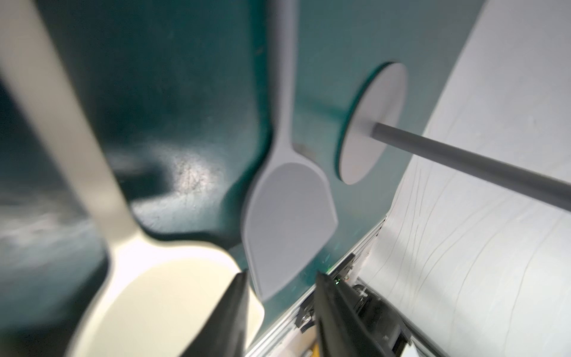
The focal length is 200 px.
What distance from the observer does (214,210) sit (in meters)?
0.128

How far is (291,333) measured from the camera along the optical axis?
39.0cm

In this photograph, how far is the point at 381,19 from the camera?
16.3cm

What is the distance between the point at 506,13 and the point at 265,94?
0.565 meters

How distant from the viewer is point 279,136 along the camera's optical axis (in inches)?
5.39

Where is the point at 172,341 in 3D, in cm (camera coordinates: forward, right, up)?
(14.2, -7.8, -11.2)

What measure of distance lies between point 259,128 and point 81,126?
79 mm

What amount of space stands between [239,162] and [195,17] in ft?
0.228

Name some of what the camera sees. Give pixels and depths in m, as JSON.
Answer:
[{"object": "cream spatula", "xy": [160, 297], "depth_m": 0.120}]

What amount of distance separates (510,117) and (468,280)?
1.219 feet

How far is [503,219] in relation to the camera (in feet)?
1.438

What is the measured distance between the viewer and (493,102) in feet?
1.363

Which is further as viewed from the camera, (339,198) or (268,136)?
(339,198)

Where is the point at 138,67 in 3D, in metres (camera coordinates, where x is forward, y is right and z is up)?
(0.073, -0.053, 0.036)

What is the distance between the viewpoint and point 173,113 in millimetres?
88

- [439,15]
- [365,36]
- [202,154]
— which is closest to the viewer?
[202,154]

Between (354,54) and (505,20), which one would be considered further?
(505,20)

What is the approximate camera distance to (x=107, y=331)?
103mm
